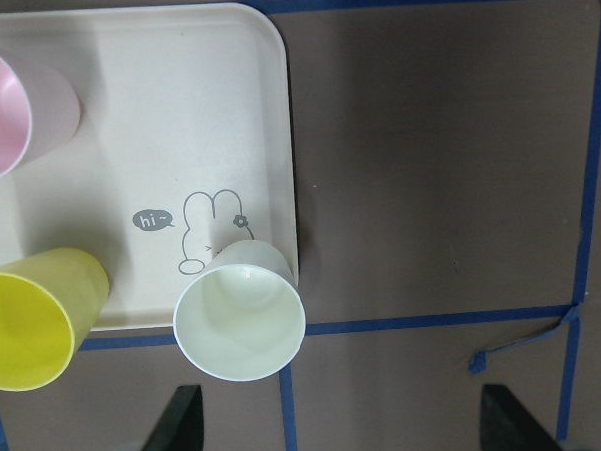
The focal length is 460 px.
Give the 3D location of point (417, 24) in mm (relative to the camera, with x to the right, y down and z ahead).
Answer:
(78, -135, 309)

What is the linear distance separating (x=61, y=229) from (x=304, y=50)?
0.706 feet

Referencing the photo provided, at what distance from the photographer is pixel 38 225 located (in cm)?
33.6

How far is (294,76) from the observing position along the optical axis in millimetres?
316

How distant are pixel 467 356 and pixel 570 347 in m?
0.087

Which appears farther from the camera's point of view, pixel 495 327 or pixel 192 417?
pixel 495 327

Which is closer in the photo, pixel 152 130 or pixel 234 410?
pixel 152 130

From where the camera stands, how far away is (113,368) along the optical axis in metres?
0.370

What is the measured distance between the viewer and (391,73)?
1.039 ft

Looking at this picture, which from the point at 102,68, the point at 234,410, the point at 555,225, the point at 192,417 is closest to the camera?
the point at 192,417

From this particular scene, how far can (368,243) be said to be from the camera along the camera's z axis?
0.349 meters

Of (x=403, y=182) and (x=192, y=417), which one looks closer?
(x=192, y=417)

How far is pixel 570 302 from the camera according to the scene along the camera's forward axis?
36.6 centimetres

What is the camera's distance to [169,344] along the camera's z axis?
36.6cm

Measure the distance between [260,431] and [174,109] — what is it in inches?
10.57

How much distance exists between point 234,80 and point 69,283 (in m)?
0.167

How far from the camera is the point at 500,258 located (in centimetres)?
35.4

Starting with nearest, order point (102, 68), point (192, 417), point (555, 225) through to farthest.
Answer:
1. point (192, 417)
2. point (102, 68)
3. point (555, 225)

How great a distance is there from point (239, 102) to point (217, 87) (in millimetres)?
17

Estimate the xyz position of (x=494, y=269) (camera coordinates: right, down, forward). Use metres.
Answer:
(0.151, 0.034, 0.357)

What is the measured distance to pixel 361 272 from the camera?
0.354 meters

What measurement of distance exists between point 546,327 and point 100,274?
1.144ft

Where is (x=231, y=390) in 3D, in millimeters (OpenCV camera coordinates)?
(-57, 135, 378)
